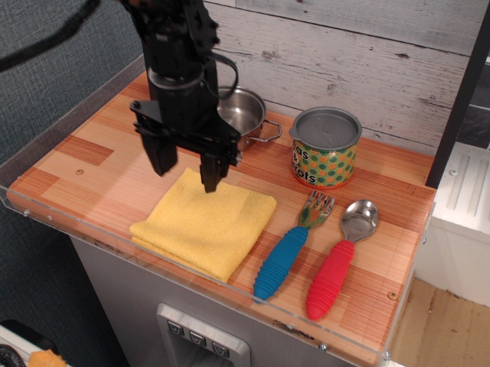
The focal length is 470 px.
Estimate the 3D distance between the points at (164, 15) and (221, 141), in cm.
10.2
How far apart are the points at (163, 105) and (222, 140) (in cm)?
5.3
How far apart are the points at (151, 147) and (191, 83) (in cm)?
8.7
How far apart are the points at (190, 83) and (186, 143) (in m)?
0.067
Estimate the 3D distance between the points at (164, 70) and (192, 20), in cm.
4.6
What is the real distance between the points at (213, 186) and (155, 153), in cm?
5.8
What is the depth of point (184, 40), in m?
0.317
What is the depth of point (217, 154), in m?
0.368
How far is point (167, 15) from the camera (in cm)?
33.1
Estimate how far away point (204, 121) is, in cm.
37.2
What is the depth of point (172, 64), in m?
0.327
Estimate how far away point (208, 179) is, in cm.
39.1
